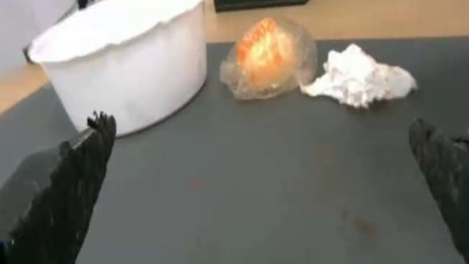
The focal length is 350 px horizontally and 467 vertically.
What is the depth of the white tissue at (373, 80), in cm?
33.8
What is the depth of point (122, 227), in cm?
30.2
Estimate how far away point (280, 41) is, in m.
0.400
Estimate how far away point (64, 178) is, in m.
0.089
